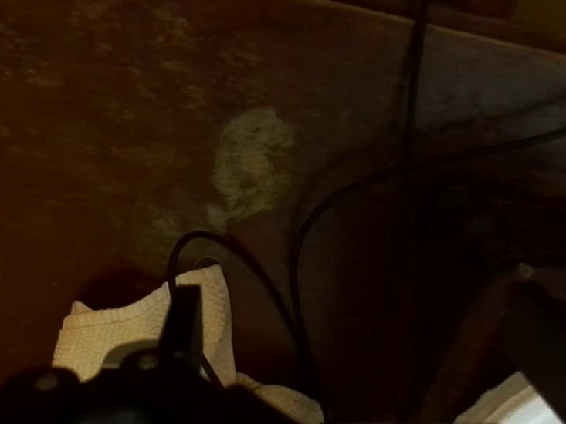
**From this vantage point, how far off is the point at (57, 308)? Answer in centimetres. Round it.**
approx. 42 centimetres

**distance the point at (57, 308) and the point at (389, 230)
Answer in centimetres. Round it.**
approx. 25 centimetres

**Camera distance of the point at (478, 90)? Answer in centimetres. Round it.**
approx. 36 centimetres

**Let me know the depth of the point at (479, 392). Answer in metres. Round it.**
approx. 0.28 metres

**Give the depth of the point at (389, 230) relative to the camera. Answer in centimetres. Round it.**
approx. 40 centimetres

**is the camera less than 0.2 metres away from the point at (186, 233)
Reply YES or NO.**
NO

